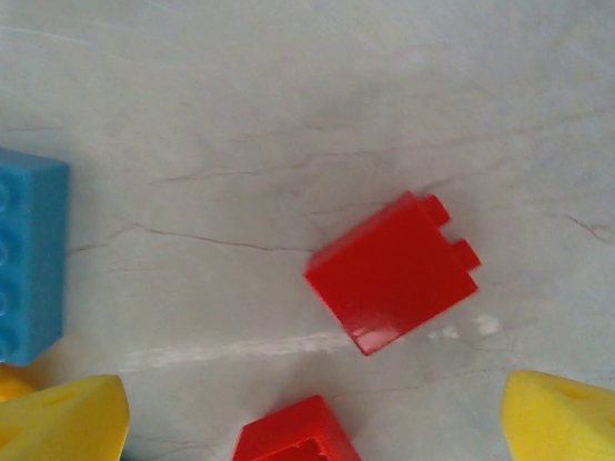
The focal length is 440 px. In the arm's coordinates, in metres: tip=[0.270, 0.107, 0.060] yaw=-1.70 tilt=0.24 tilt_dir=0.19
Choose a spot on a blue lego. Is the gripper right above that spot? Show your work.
Blue lego: pixel (11, 193)
Where the gripper would land: (323, 305)
Error right in the image: about -0.085 m
Error up in the image: about 0.039 m
Image right, in the arm's axes = (cos(yaw), sin(yaw)) = (cos(-1.70), sin(-1.70)) = (-0.129, -0.992)
Image up, in the arm's axes = (-sin(yaw), cos(yaw)) = (0.992, -0.129)
Move = error right * image right + error up * image up = -0.085 * (-0.129, -0.992) + 0.039 * (0.992, -0.129) = (0.050, 0.079) m
Goal = tip + move = (0.270, 0.107) + (0.050, 0.079) = (0.320, 0.186) m
Distance to move = sqrt(0.050^2 + 0.079^2) = 0.093 m
Lined up (within 0.02 m)? 0.093 >= 0.02, so no
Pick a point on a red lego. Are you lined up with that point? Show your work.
Red lego: pixel (391, 274)
Where the gripper would land: (323, 305)
Error right in the image: about 0.020 m
Error up in the image: about 0.016 m
Image right, in the arm's axes = (cos(yaw), sin(yaw)) = (cos(-1.70), sin(-1.70)) = (-0.129, -0.992)
Image up, in the arm's axes = (-sin(yaw), cos(yaw)) = (0.992, -0.129)
Move = error right * image right + error up * image up = 0.020 * (-0.129, -0.992) + 0.016 * (0.992, -0.129) = (0.013, -0.022) m
Goal = tip + move = (0.270, 0.107) + (0.013, -0.022) = (0.283, 0.085) m
Distance to move = sqrt(0.013^2 + (-0.022)^2) = 0.026 m
Lined up (within 0.02 m)? 0.026 >= 0.02, so no
